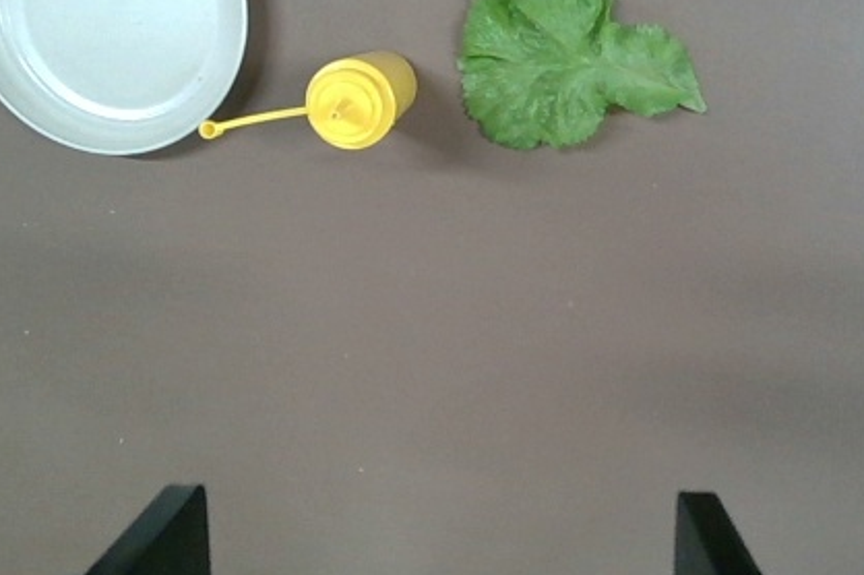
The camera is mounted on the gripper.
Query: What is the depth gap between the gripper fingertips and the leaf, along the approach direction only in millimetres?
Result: Around 394 mm forward.
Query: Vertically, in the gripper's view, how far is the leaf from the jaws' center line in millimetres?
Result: Go 122 mm up.
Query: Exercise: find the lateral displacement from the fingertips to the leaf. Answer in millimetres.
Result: Probably 47 mm right.
